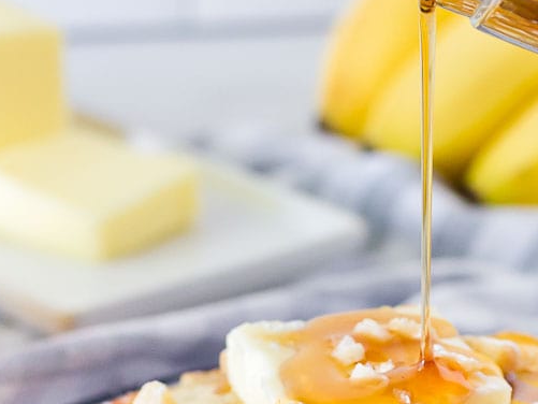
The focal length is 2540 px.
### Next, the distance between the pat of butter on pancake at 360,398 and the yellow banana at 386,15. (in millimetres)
322 millimetres

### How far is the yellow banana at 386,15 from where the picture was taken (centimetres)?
76.7 centimetres

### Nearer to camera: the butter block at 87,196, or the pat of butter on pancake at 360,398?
the pat of butter on pancake

